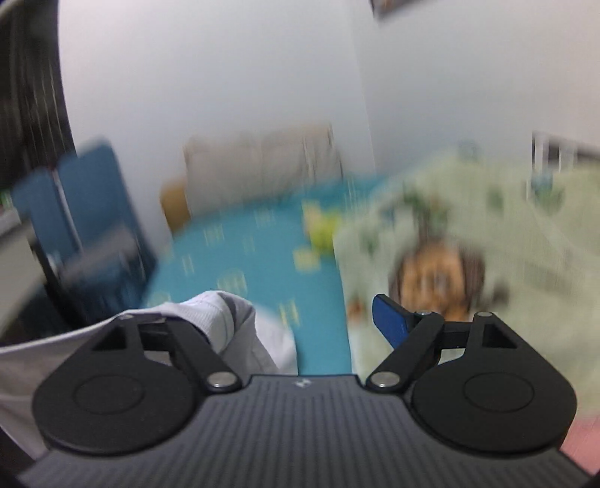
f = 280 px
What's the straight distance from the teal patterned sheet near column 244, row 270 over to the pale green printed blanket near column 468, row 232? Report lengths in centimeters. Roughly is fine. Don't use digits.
fifty-five centimetres

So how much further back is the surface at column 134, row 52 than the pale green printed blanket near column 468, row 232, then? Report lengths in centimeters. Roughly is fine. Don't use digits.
sixty-one centimetres

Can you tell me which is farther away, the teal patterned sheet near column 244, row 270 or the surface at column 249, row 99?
the surface at column 249, row 99

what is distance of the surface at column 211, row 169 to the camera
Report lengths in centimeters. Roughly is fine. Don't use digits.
one hundred eleven centimetres

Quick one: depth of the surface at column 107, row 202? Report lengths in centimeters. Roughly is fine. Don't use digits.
one hundred thirteen centimetres

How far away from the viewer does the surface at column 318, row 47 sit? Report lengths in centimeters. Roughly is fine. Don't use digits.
one hundred twenty centimetres

